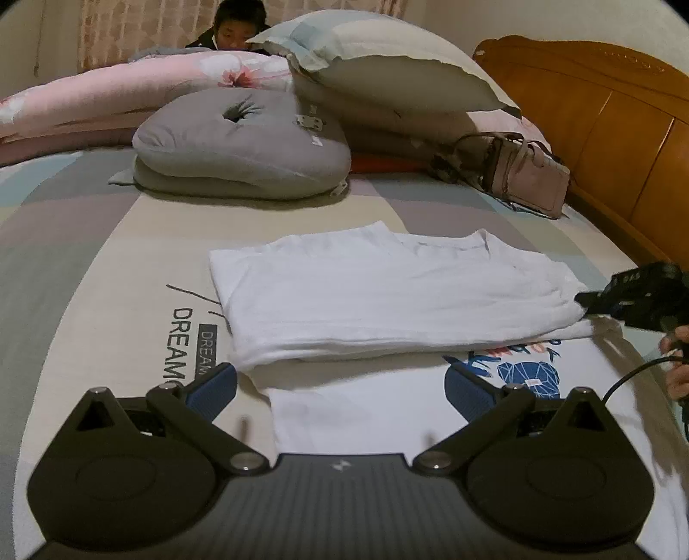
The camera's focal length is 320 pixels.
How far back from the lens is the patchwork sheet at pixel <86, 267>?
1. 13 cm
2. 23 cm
2
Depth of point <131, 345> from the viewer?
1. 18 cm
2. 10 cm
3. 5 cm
1
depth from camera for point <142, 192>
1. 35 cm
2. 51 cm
1
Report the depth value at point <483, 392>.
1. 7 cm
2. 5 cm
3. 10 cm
3
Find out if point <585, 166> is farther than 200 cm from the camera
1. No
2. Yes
1
